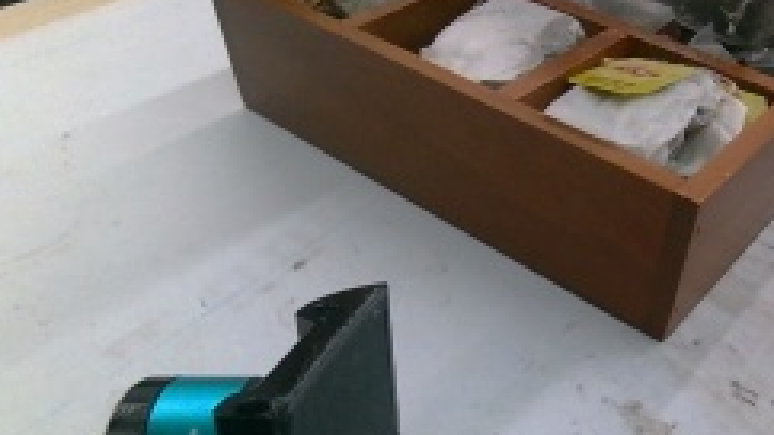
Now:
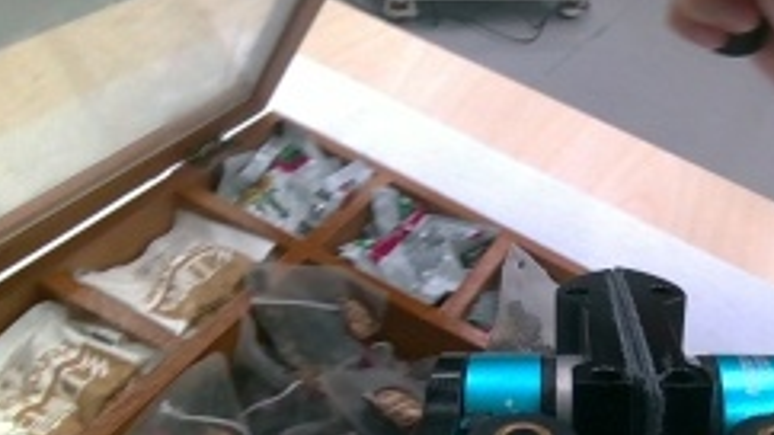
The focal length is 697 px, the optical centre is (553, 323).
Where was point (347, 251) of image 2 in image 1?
out of view
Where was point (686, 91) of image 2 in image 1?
out of view
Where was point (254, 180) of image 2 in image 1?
out of view
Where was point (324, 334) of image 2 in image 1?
out of view
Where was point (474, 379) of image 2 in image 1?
moved
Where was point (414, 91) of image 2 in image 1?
out of view
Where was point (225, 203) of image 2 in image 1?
out of view
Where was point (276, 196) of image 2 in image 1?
out of view
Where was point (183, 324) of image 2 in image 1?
out of view
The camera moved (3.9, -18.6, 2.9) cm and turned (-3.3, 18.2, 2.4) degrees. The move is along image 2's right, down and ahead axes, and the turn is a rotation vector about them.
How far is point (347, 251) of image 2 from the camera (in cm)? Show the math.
In image 1: out of view, so can't triangulate
Estimated depth ≈ 28.5 cm
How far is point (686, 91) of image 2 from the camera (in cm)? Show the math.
In image 1: out of view, so can't triangulate
Estimated depth ≈ 193.8 cm
